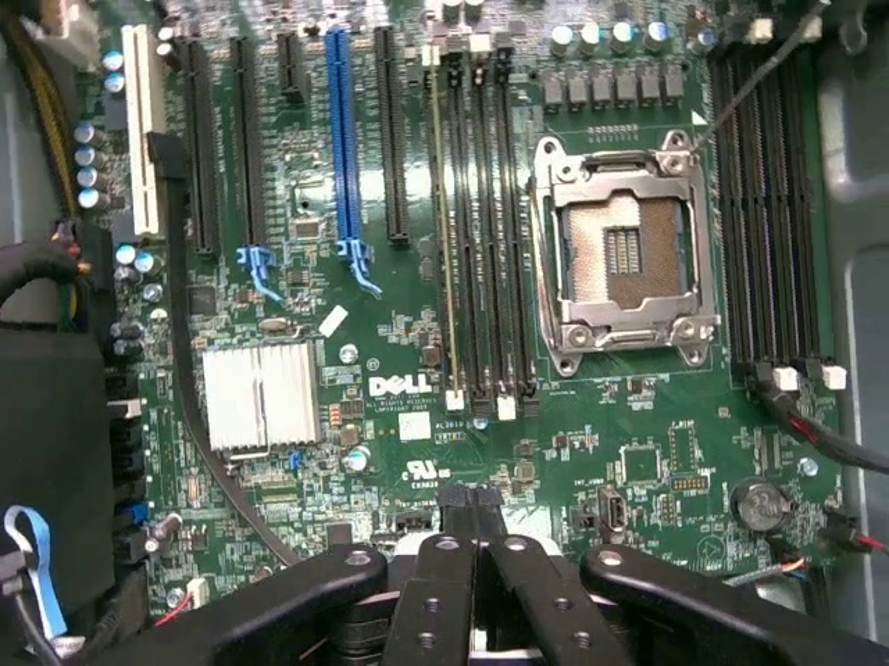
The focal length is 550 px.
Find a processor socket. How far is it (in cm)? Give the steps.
Position in the image: (618, 221)
Edge pixels: (616, 152), (631, 348)
Size in the image = sqrt((631 - 616)^2 + (348 - 152)^2) = 197 px
True size ≈ 8.4 cm
Depth = focal length * true size / size in the image = 550 * 8.4 / 197 = 23.5 cm
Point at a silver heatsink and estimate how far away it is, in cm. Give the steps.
Position in the image: (260, 389)
Edge pixels: (206, 402), (315, 392)
Size in the image = sqrt((315 - 206)^2 + (402 - 392)^2) = 109 px
True size ≈ 4.5 cm
Depth = focal length * true size / size in the image = 550 * 4.5 / 109 = 22.7 cm
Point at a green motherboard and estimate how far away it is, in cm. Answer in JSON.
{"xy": [653, 429], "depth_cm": 23.7}
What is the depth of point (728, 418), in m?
0.24
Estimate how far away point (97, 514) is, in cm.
20.1
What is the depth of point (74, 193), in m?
0.23
